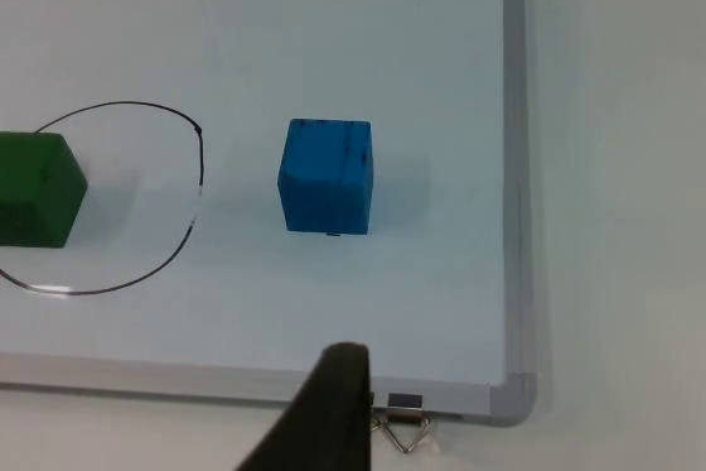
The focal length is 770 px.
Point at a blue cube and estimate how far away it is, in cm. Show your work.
Location: (327, 176)
Edge pixels: (323, 232), (327, 120)
Apparent size = √((327 − 323)² + (232 − 120)²) = 112 px
Real size ≈ 6.9 cm
Depth = focal length × real size / apparent size = 770 × 6.9 / 112 = 47.4 cm
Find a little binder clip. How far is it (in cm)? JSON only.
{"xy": [406, 429], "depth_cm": 40.1}
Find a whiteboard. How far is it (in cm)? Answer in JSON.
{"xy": [509, 181], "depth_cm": 50.2}
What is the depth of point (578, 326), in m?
0.44
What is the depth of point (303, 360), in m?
0.42
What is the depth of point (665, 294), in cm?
45.0
